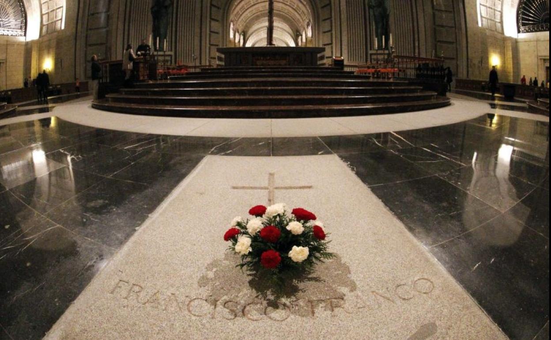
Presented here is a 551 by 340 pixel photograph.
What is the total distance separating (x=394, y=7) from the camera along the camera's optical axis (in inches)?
715

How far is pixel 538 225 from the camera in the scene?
1.93m

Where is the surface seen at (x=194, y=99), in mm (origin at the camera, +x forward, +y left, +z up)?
(7809, 2063, 1794)

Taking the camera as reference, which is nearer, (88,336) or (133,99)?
(88,336)

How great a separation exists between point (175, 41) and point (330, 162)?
1931cm

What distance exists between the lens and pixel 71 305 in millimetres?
1300

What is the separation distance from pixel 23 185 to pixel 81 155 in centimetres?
98

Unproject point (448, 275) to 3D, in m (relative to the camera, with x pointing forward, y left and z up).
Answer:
(1.45, -0.82, -0.50)

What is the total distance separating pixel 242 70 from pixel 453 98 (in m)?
8.25

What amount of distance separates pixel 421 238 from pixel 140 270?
1545mm

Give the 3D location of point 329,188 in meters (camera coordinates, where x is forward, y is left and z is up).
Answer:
(2.56, -0.45, -0.15)

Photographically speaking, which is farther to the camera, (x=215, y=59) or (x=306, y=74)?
(x=215, y=59)

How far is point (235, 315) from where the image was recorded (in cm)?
121

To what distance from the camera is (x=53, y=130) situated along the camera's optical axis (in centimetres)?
538

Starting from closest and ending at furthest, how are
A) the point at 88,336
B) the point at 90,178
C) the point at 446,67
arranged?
the point at 88,336
the point at 90,178
the point at 446,67

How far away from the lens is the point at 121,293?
1348mm

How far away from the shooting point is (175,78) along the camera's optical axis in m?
12.1

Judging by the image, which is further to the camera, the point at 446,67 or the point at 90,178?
the point at 446,67

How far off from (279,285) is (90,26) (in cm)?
2344

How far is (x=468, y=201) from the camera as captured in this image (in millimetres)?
2311

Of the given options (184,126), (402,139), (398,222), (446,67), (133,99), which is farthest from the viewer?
(446,67)

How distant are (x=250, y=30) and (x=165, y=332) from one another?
43.0 meters

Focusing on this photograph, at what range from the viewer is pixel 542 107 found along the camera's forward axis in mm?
8602
